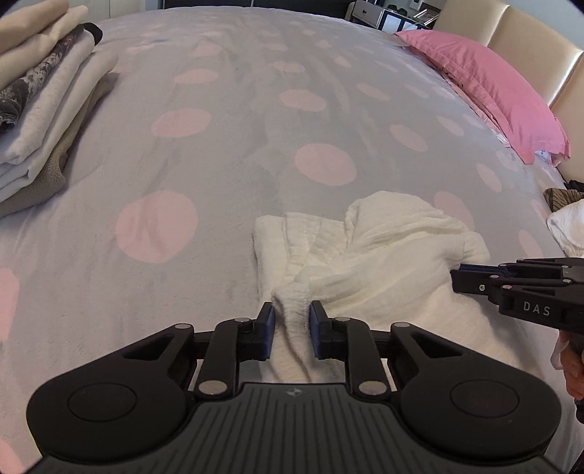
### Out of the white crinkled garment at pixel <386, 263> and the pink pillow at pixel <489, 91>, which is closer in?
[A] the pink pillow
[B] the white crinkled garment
[B] the white crinkled garment

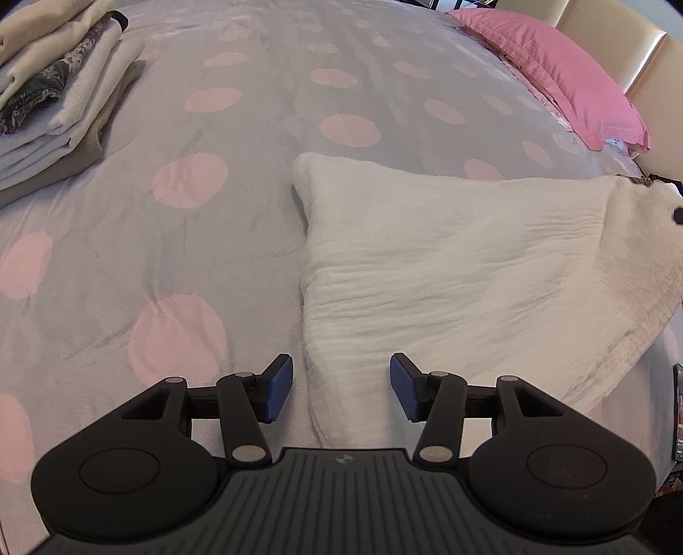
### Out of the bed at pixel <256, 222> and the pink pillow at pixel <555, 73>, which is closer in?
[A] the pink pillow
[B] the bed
[B] the bed

